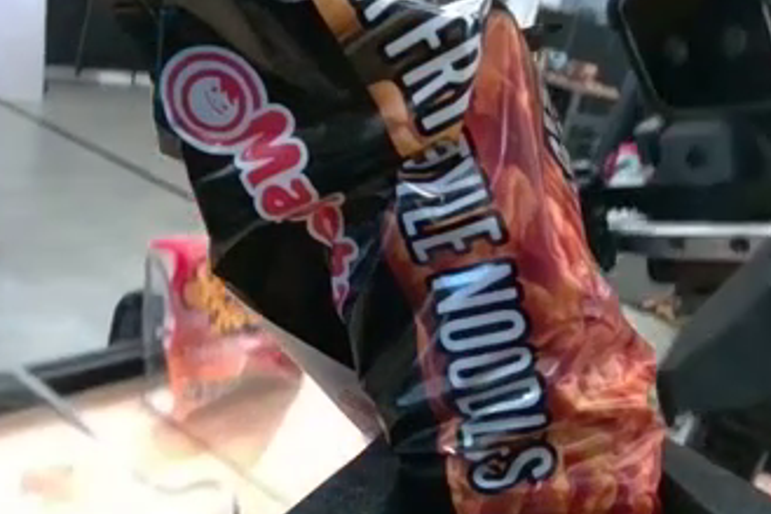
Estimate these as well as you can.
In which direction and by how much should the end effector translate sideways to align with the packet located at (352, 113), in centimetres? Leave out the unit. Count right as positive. -2.1
